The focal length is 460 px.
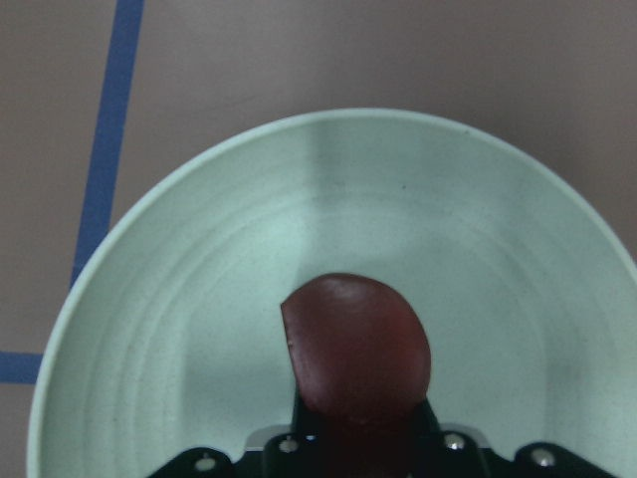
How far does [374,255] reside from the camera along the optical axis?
166mm

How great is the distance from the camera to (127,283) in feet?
0.468

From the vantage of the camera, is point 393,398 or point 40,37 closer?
point 393,398

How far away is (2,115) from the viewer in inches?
6.35

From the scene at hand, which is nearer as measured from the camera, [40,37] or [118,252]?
[118,252]

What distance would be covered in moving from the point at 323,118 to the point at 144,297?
0.266 feet

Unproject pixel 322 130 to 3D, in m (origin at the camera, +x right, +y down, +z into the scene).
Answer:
(0.000, -0.035, 0.149)

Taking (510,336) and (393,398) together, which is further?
(510,336)

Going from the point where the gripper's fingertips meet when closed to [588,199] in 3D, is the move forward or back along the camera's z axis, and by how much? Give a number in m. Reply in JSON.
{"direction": "forward", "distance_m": 0.022}

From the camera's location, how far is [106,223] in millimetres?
160

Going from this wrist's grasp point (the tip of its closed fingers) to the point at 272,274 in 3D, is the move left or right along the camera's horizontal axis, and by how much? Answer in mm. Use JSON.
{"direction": "left", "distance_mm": 30}

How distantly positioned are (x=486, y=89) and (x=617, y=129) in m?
0.058

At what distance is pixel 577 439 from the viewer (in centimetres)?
16.1

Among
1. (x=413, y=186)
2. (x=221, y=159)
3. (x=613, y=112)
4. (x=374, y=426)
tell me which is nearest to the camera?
(x=374, y=426)

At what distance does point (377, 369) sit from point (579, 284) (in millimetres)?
87

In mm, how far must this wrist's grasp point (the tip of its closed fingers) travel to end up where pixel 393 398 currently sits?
41

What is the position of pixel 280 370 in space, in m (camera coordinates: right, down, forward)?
(-0.015, 0.046, 0.158)

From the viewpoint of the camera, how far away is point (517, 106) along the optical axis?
18.4 cm

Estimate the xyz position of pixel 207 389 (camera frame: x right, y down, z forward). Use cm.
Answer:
(-3.9, 5.1, 15.4)

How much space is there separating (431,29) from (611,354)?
0.455ft

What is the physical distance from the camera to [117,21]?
6.71 inches

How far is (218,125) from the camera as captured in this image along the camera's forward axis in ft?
0.556

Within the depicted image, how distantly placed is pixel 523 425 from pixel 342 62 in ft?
0.493

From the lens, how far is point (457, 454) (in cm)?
10.8

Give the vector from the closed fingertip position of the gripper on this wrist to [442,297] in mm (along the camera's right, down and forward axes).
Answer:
(32, -37, 7)

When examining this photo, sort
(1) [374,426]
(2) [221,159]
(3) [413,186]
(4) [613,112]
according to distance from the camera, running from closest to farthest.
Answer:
(1) [374,426], (2) [221,159], (3) [413,186], (4) [613,112]

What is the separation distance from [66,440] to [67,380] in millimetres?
17
